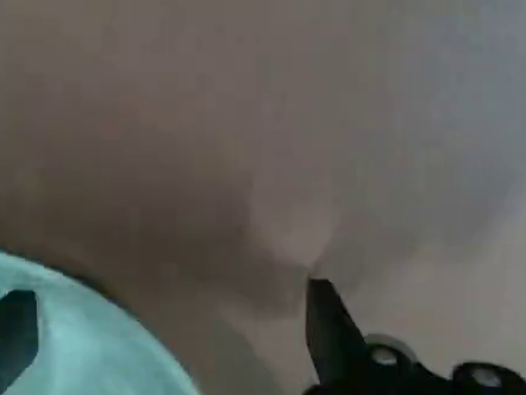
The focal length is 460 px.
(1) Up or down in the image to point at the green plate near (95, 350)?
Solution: down
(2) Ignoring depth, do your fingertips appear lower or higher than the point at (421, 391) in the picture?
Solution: higher
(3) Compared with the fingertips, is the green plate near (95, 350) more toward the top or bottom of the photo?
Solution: bottom
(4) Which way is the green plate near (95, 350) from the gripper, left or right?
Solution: left
